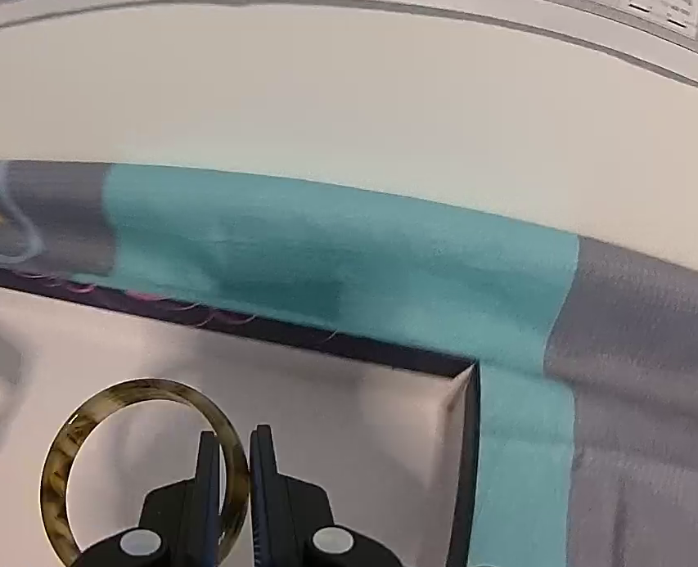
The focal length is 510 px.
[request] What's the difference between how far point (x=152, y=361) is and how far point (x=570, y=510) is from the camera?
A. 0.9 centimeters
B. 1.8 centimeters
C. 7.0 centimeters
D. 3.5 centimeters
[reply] D
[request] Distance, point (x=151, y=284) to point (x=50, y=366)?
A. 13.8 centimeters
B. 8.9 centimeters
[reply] B
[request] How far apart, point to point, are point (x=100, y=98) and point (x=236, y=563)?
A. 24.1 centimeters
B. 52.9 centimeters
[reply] A
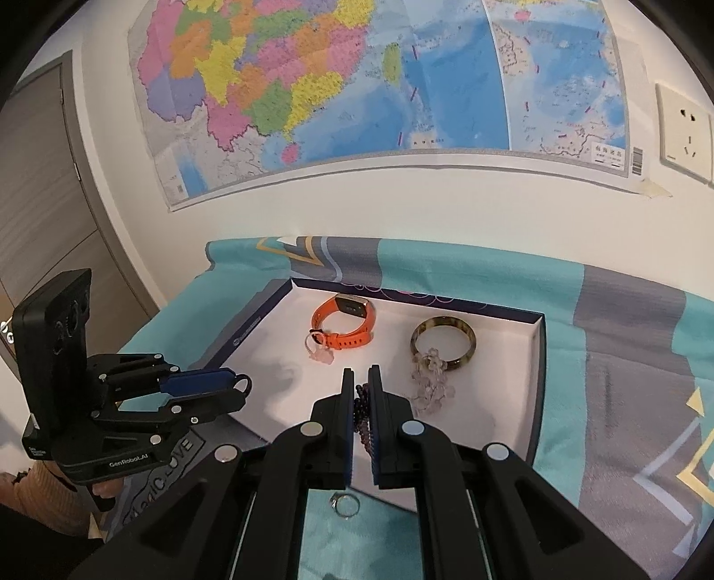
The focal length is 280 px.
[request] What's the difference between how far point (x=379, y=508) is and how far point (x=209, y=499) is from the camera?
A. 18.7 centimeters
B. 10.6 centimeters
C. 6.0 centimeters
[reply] B
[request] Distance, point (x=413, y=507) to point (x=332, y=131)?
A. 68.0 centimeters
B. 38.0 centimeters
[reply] B
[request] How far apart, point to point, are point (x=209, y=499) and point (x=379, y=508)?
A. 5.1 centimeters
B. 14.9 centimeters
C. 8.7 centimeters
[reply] B
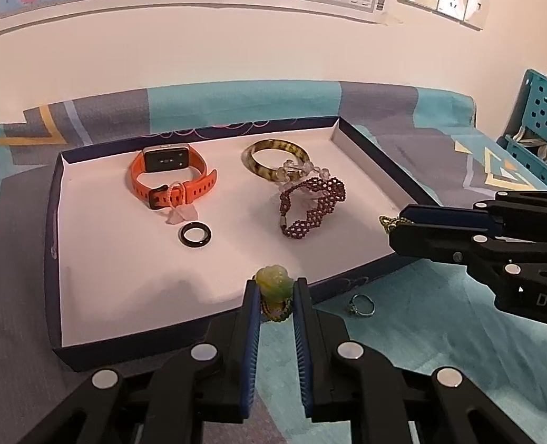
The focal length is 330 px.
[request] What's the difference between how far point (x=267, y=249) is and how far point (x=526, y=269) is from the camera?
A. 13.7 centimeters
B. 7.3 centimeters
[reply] A
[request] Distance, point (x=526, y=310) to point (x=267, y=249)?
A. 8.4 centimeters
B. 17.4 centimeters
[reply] B
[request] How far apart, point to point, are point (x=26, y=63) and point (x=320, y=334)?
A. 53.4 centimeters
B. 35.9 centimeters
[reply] B
